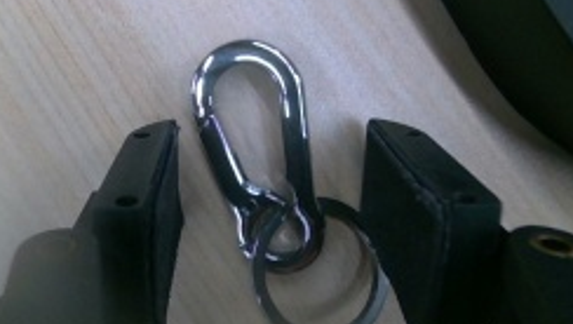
Tell me which of the surface at (x=287, y=24) and the surface at (x=489, y=315) sits nearer to the lens. surface at (x=489, y=315)
At what distance from the camera does the surface at (x=156, y=243) appear? (in metres) Digits only. 0.070
What depth does the camera see the surface at (x=320, y=200) at? (in metres) Digits only. 0.114
